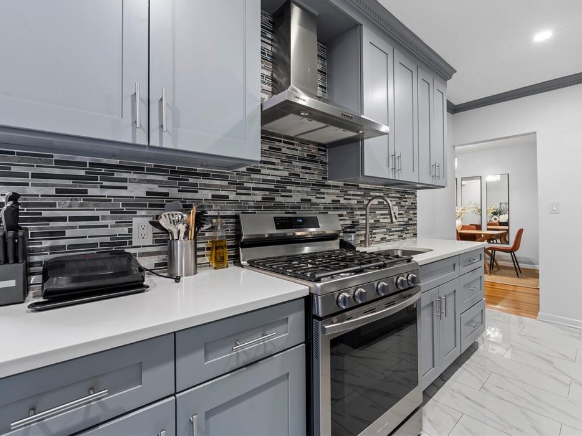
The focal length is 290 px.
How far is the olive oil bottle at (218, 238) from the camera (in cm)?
147.6
